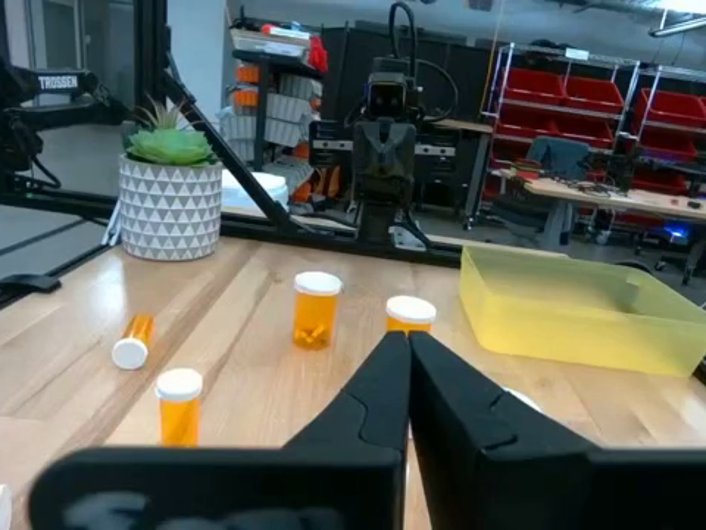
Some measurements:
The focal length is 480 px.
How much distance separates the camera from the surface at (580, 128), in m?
4.02 meters
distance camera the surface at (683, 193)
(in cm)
357 centimeters
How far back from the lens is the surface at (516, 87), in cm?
401 centimeters
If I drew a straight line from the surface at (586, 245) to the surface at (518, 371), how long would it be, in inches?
169 inches
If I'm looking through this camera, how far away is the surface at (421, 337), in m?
0.10 meters
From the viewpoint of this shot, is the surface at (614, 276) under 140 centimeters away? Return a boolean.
true
